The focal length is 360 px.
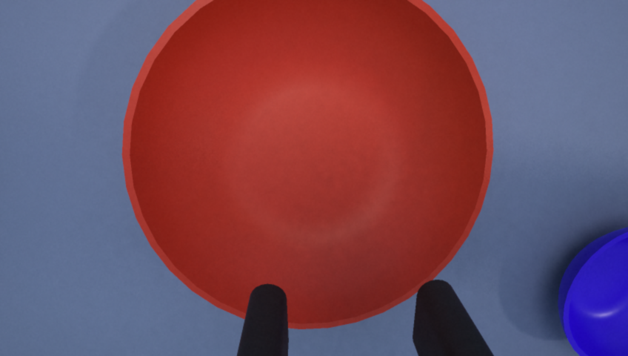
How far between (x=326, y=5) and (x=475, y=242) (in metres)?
0.150

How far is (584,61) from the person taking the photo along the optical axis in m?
0.186

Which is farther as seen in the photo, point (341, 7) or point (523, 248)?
point (523, 248)

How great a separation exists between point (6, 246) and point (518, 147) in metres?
0.273

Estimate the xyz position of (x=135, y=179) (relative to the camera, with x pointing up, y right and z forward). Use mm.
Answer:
(0, -73, 149)

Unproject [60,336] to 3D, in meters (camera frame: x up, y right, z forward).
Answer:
(-0.088, -0.141, 0.201)

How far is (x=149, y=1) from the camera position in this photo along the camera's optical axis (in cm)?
16.4

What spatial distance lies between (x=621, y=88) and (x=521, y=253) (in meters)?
0.102

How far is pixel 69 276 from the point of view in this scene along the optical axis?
193mm

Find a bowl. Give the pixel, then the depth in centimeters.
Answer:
(308, 152), 18.2 centimeters

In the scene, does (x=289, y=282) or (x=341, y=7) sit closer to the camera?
(x=341, y=7)

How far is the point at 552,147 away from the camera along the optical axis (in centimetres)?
19.6

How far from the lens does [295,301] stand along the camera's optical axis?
0.178 metres

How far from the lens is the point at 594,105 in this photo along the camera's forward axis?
193mm

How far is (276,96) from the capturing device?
17.5 cm

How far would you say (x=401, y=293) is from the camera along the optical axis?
172 millimetres

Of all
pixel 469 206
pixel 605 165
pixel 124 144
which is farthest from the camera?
pixel 605 165

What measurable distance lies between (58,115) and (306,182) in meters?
0.124
